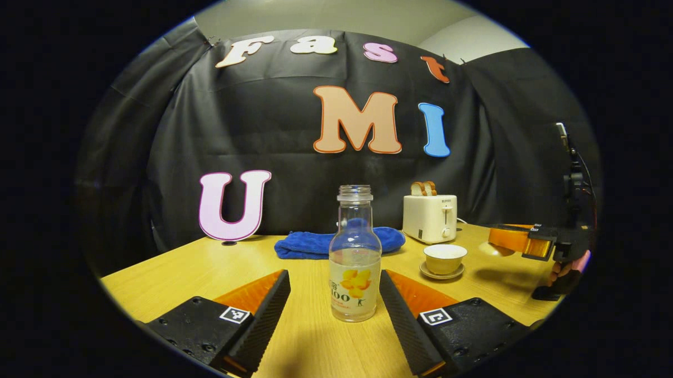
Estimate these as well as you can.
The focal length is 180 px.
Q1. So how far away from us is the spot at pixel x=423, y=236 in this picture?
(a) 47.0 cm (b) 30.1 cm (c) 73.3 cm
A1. a

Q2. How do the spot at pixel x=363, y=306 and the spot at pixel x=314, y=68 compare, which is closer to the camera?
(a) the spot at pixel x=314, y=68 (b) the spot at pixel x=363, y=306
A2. b

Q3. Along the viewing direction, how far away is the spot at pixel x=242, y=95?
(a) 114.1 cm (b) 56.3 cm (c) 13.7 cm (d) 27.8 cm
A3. b

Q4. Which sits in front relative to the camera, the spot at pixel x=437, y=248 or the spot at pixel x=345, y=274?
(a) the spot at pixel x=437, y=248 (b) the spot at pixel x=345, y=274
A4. b

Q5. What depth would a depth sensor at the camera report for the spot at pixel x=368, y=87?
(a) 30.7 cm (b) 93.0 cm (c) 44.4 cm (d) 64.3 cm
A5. d

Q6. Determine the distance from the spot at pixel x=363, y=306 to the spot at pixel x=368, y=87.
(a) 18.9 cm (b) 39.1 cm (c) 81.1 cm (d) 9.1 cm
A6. c

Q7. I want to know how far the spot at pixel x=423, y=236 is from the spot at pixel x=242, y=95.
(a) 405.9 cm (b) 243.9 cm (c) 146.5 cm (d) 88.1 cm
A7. d

